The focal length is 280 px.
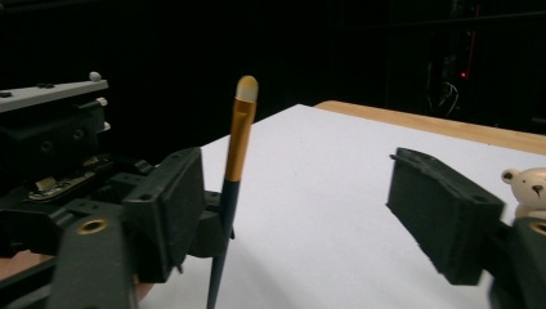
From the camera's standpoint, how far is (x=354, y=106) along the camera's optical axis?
657 mm

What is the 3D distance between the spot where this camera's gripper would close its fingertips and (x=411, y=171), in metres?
0.042

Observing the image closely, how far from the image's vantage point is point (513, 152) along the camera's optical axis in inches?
13.91

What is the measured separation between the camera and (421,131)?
44.7cm

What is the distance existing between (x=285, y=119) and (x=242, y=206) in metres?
0.296

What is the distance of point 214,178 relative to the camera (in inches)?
17.48

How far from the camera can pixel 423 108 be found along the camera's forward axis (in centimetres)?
156.2

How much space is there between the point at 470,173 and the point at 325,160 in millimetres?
184

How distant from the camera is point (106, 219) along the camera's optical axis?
0.219ft

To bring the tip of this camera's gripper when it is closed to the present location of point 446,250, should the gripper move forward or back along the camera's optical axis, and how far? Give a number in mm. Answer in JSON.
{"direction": "back", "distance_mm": 38}

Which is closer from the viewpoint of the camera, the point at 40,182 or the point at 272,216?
the point at 40,182

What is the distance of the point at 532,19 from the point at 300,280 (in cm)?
102.5

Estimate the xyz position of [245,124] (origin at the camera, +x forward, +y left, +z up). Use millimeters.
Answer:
(106, 10, 11)

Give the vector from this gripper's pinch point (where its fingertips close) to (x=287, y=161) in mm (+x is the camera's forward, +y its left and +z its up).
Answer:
(334, -15, -5)

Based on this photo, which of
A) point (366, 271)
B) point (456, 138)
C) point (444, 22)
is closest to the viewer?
point (366, 271)

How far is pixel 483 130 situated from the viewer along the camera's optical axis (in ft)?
1.480

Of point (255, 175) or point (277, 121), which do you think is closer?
point (255, 175)

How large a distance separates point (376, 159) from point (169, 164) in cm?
36.6

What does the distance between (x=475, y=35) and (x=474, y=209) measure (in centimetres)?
209.0

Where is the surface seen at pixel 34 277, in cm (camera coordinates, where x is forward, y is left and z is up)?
(6.3, 5.4, -2.8)

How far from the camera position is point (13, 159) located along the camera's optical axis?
0.490 ft

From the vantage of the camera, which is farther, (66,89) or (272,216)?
(272,216)

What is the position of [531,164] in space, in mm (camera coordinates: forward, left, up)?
(328, -305, -12)

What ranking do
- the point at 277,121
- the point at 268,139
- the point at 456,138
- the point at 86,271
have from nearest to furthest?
1. the point at 86,271
2. the point at 456,138
3. the point at 268,139
4. the point at 277,121

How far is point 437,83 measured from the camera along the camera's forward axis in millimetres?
1723

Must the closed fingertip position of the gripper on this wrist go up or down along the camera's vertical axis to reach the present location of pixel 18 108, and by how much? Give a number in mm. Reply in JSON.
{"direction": "up", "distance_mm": 32}

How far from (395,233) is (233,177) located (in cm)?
22.2
